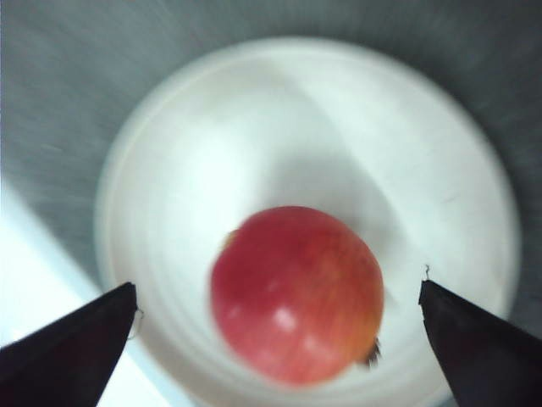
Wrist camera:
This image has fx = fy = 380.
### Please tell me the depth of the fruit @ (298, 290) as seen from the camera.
13.5 centimetres or so.

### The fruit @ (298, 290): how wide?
My estimate is 6.9 centimetres.

